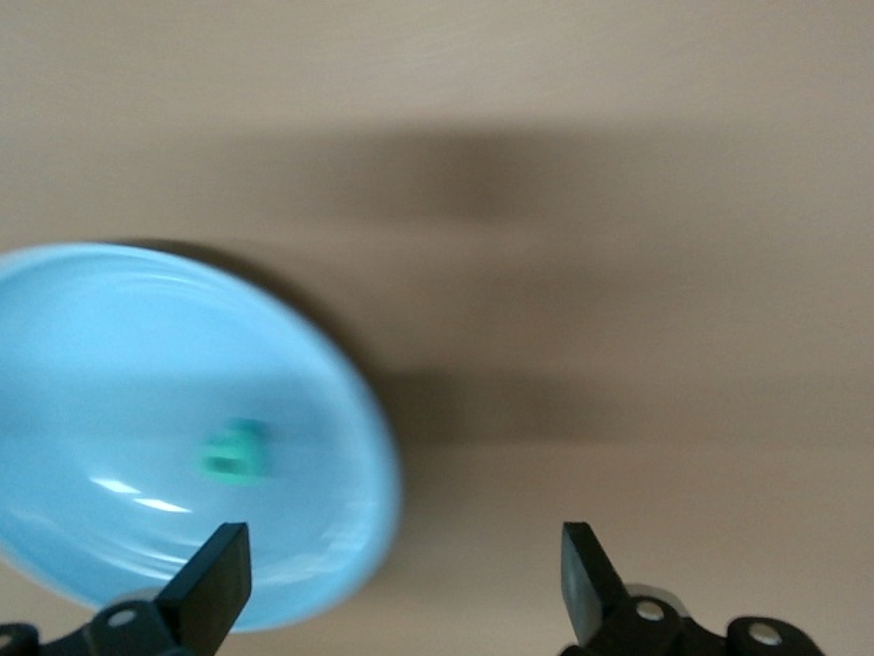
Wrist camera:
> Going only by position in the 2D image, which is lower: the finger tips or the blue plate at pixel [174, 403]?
the finger tips
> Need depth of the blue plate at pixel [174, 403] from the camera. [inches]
about 9.3 inches
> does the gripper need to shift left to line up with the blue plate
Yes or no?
yes
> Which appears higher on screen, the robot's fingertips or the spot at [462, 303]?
the spot at [462, 303]
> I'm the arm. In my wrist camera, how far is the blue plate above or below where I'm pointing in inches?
up 1.0 inches
